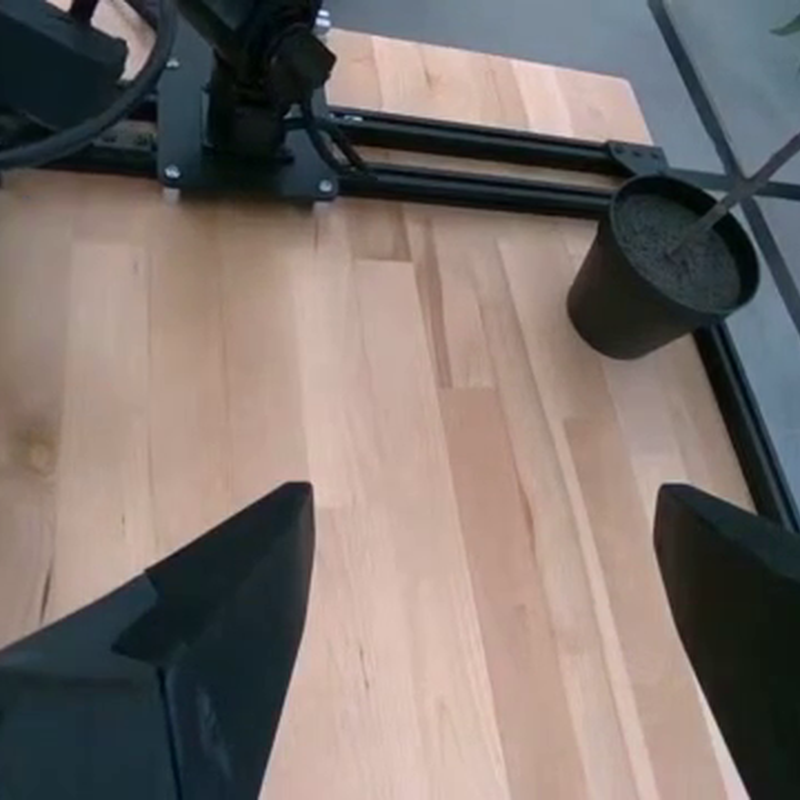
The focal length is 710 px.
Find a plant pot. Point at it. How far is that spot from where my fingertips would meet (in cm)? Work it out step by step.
Where the fingertips would meet: at (489, 519), depth ≈ 10.9 cm
Plant pot: at (638, 310), depth ≈ 50.3 cm
Forward = object depth − fingertip depth = 50.3 − 10.9 = 39.4 cm
Right of the fingertips ≈ 14.4 cm
Down from the fingertips ≈ -8.1 cm
Distance = √(forward² + right² + down²) = √(39.4² + 14.4² + (-8.1)²) = 42.7 cm
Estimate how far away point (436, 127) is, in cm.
60.2
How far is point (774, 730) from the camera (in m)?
0.075
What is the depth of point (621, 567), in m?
0.487
